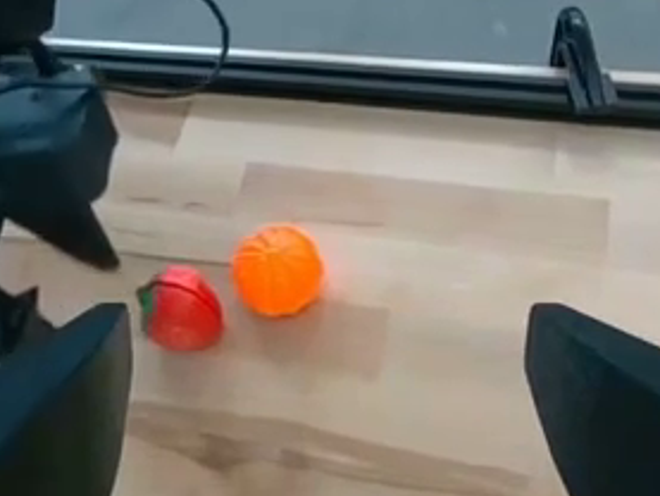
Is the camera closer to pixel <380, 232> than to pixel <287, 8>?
Yep.

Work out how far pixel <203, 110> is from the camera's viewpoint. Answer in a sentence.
It's about 0.537 m away.

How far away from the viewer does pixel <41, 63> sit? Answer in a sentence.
The depth is 0.318 m.

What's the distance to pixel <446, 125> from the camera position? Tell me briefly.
Roughly 0.502 m from the viewpoint.

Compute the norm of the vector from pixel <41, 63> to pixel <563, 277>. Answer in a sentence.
It's about 0.295 m.

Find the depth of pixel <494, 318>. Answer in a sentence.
The camera is 0.437 m from pixel <494, 318>.

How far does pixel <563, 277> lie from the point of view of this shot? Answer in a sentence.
I'd say 0.442 m.

